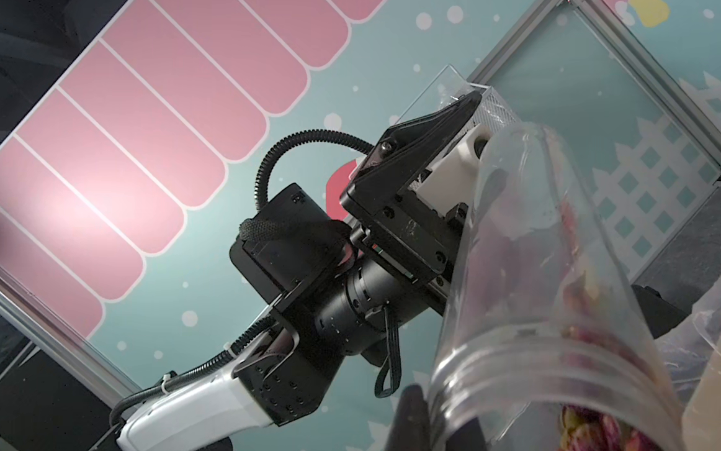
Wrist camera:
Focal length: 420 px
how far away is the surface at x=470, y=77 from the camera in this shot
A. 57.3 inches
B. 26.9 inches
B
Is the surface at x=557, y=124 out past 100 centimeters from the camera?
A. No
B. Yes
A
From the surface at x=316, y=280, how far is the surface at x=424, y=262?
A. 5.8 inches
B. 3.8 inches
B
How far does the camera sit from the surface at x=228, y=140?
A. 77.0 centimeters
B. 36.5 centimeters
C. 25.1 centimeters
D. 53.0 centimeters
A
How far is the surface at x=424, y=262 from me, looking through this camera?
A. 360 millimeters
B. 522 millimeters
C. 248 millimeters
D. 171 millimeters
C
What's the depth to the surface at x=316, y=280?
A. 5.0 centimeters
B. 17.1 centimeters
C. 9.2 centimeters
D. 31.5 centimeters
D
